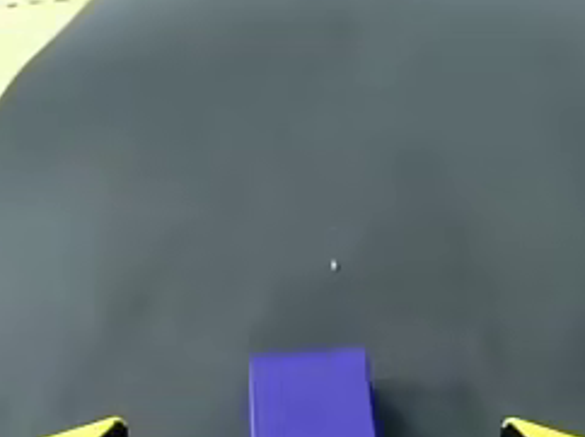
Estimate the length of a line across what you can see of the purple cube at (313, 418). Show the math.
True span ≈ 2.9 cm
Edge pixels: (250, 423), (373, 414)
Apparent span = √((373 − 250)² + (423 − 414)²) = 123 px
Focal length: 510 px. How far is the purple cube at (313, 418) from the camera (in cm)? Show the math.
Distance from the camera = focal length × true span / apparent span = 510 × 2.9 / 123 = 12.0 cm
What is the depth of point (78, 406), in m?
0.146
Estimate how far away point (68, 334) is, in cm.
16.1
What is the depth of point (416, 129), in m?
0.206
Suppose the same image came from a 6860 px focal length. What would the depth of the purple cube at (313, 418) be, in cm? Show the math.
Distance from the camera = focal length × true span / apparent span = 6860 × 2.9 / 123 = 161.7 cm
